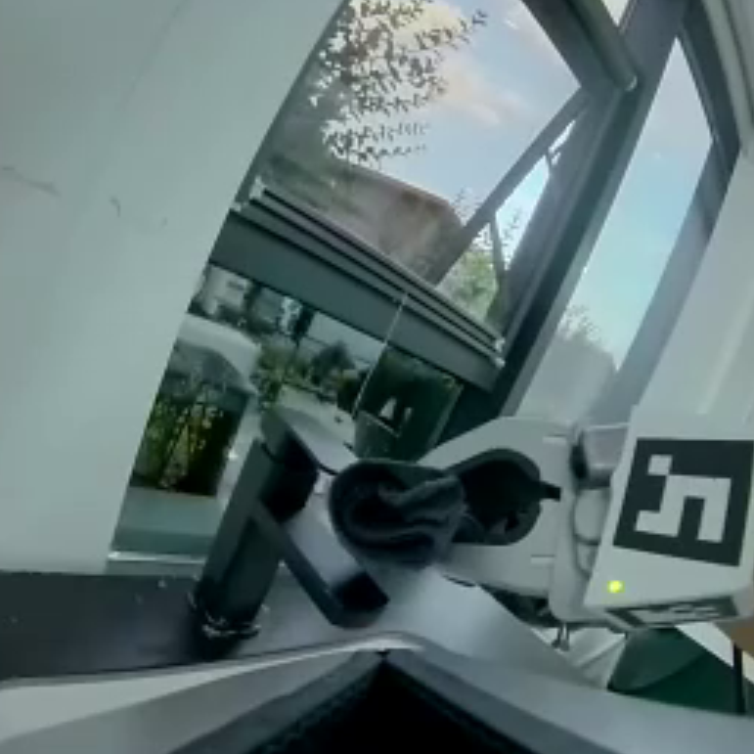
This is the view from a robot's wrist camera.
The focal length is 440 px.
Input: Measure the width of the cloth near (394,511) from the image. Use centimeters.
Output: 6.5 cm
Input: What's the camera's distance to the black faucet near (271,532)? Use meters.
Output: 0.290 m
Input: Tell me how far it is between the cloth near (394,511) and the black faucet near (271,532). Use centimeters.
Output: 11.7 cm
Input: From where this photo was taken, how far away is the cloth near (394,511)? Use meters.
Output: 0.209 m
